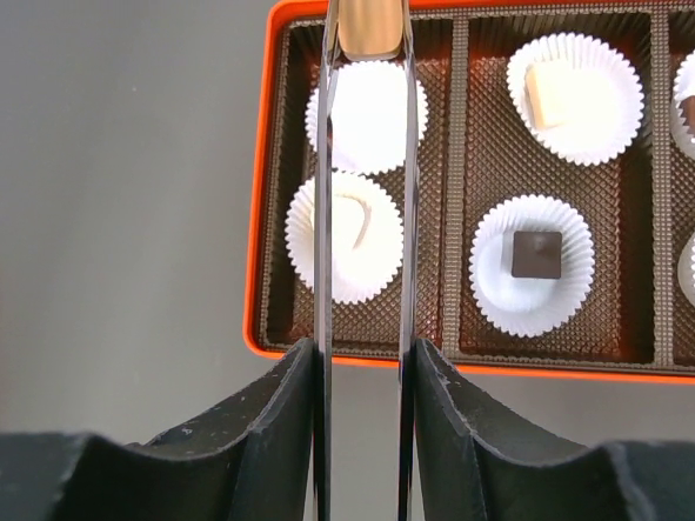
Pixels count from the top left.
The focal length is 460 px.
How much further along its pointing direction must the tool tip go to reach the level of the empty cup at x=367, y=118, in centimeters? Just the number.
17.5
